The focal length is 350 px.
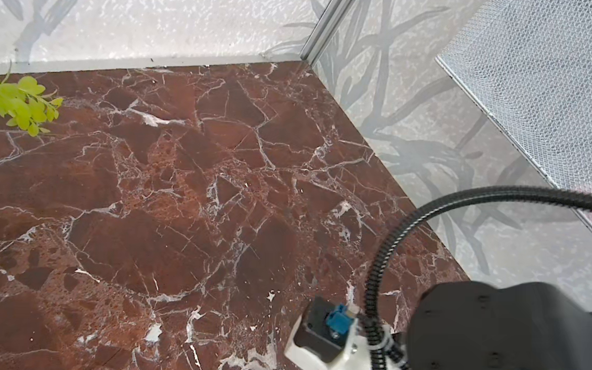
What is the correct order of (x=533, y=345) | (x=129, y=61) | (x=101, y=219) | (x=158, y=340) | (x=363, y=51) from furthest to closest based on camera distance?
1. (x=363, y=51)
2. (x=129, y=61)
3. (x=101, y=219)
4. (x=158, y=340)
5. (x=533, y=345)

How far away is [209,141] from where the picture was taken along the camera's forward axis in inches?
21.22

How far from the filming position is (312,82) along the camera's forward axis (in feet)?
2.632

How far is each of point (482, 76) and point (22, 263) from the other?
0.717 metres

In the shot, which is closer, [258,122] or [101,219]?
[101,219]

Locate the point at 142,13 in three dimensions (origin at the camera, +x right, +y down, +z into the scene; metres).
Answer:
(-0.240, -0.248, 0.540)

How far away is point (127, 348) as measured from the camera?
31.1 cm

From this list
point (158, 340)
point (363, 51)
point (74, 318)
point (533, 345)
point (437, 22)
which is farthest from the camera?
point (363, 51)

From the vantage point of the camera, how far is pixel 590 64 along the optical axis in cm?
59.9

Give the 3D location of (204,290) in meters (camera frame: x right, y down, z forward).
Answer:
(-0.109, 0.117, 0.394)

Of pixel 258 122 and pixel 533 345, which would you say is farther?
pixel 258 122

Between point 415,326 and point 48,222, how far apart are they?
1.186ft

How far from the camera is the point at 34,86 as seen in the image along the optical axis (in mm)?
283

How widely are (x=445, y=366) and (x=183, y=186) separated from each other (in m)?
0.372

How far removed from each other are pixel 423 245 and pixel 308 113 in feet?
1.035

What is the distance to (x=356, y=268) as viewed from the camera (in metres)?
0.554

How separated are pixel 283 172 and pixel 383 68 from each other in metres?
0.352

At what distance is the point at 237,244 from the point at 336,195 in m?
0.230

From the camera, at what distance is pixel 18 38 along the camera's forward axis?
1.426 ft

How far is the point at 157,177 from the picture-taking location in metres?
0.448

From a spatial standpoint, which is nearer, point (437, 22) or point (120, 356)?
point (120, 356)

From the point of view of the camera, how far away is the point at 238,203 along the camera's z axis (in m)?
0.500

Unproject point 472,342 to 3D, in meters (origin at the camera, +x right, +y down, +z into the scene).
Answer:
(0.082, 0.071, 0.178)
